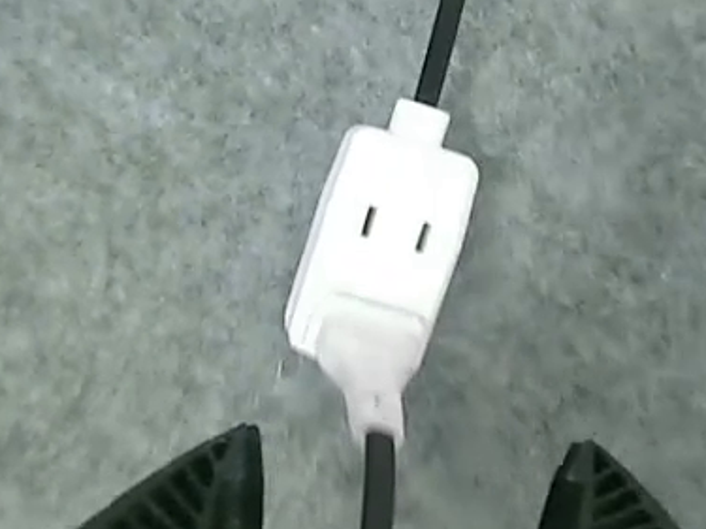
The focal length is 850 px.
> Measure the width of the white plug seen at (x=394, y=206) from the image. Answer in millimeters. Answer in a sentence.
The white plug seen at (x=394, y=206) measures 30 mm across.
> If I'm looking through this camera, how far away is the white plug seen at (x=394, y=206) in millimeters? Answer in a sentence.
The white plug seen at (x=394, y=206) has a depth from the camera of 177 mm.
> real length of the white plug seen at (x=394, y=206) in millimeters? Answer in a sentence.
The estimated length of the white plug seen at (x=394, y=206) is 63 mm.
